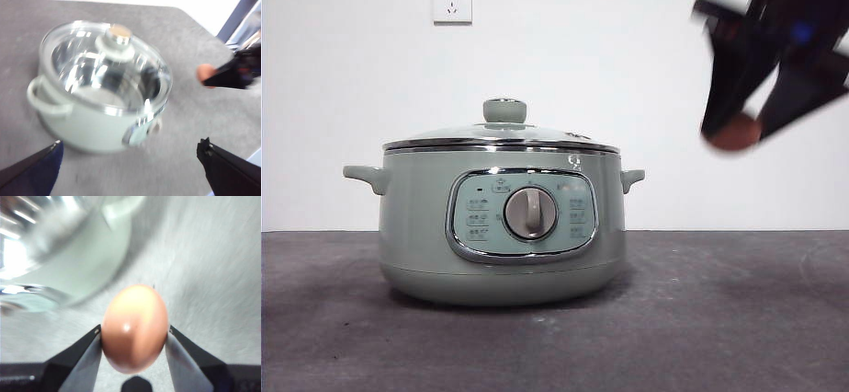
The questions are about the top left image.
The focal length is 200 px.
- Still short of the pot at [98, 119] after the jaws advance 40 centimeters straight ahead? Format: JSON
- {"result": false}
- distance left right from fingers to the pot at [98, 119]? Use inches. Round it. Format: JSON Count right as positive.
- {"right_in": -2}
